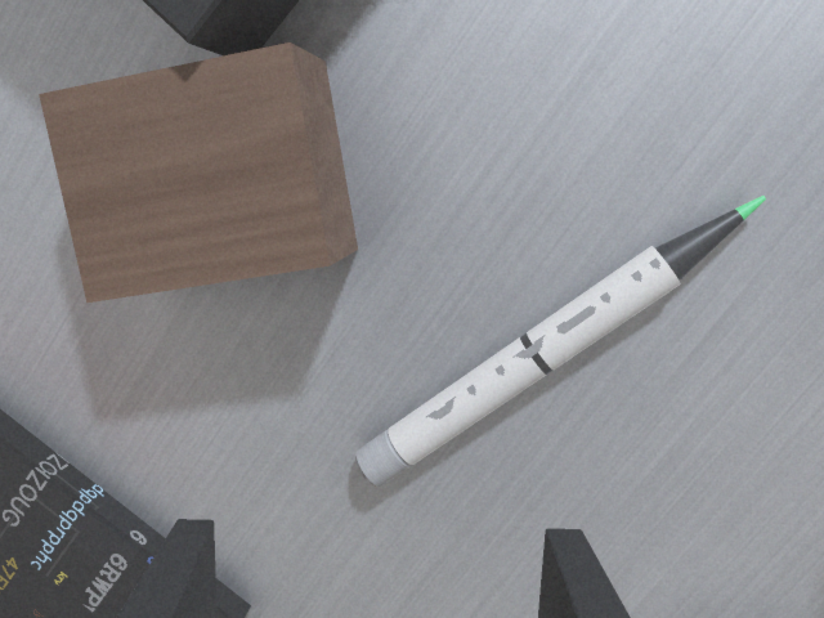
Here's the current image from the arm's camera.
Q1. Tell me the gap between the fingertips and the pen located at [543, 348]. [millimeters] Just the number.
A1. 59

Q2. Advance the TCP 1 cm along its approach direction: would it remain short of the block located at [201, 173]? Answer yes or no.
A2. Yes.

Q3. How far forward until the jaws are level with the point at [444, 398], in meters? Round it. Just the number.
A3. 0.04

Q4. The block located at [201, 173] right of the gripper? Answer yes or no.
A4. No.

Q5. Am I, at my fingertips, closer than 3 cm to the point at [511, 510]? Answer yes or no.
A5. No.

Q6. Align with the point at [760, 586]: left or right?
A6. right

